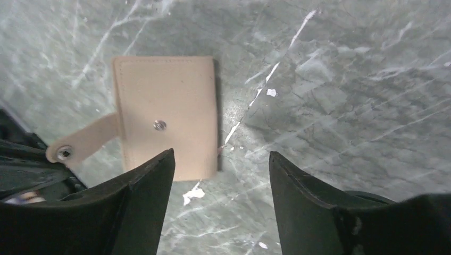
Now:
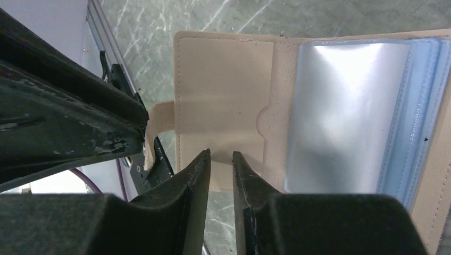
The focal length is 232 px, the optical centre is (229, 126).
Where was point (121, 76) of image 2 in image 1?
[7, 121]
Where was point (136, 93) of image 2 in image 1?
[31, 132]
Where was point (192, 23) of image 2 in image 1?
[77, 59]
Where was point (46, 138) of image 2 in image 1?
out of view
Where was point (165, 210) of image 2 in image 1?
on the gripper
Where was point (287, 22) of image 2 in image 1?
[152, 51]
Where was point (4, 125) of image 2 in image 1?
out of view
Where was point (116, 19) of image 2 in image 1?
out of view
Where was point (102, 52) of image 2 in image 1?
out of view
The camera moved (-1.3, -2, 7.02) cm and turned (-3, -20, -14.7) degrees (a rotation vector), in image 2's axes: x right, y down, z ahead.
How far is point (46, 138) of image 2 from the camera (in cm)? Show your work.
In image 1: out of view, so can't triangulate
Depth ≈ 8.4 cm
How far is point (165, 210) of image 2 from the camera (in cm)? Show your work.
In image 1: it moves with the camera, so can't triangulate
Depth ≈ 5.0 cm
